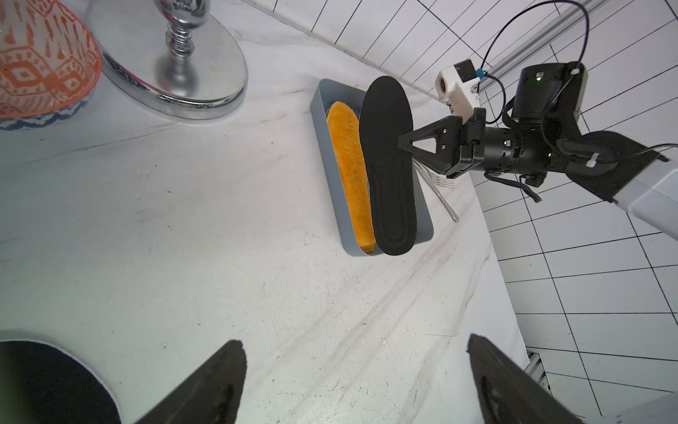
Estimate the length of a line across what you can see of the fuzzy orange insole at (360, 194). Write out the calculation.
Physical size ≈ 23.4 cm
Edge pixels: (338, 102), (373, 249)
Size in the image = √((373 − 338)² + (249 − 102)²) = 151 px
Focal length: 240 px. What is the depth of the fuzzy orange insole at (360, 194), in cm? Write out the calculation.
Distance from the camera = focal length × physical size ÷ size in the image = 240 × 23.4 ÷ 151 = 37.2 cm
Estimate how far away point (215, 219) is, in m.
0.26
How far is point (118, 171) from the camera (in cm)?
21.9
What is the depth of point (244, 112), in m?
0.32
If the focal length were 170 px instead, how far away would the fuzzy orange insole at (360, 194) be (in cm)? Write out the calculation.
Distance from the camera = focal length × physical size ÷ size in the image = 170 × 23.4 ÷ 151 = 26.3 cm
